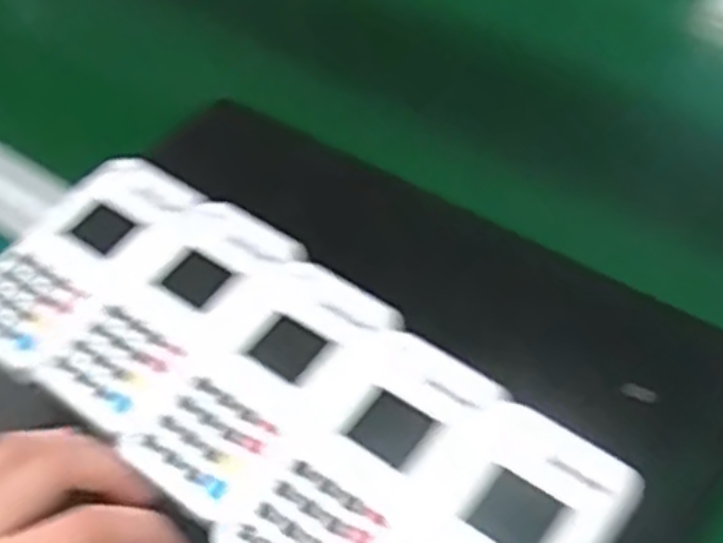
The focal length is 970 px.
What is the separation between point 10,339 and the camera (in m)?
0.463

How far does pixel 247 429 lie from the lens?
1.372ft

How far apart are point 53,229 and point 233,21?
0.849 m

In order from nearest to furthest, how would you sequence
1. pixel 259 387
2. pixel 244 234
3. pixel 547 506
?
pixel 547 506 < pixel 259 387 < pixel 244 234

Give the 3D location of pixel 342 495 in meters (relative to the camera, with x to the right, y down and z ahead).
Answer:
(-0.008, 0.091, 0.393)

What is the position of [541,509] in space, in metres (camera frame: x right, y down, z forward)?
(0.071, 0.093, 0.378)

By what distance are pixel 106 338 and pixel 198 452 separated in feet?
0.259

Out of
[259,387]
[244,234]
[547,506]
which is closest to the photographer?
[547,506]

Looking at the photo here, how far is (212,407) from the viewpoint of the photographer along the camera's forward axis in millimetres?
425

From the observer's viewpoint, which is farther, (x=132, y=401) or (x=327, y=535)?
(x=132, y=401)

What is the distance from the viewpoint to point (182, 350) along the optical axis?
0.449 metres

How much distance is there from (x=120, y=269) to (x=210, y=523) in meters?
0.144

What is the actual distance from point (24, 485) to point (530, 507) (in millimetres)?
198

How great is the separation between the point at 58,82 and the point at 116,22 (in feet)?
0.450

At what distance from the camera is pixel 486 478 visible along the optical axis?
389 mm

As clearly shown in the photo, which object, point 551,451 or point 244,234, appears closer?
point 551,451

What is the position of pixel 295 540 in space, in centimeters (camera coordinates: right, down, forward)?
(-2.6, 10.7, 38.4)

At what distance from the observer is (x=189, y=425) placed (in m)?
0.422

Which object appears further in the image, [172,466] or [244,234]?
[244,234]

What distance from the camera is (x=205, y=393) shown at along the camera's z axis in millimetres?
429

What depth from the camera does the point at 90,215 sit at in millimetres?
501

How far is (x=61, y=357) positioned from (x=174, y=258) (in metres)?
0.070

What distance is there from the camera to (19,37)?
1.307 metres
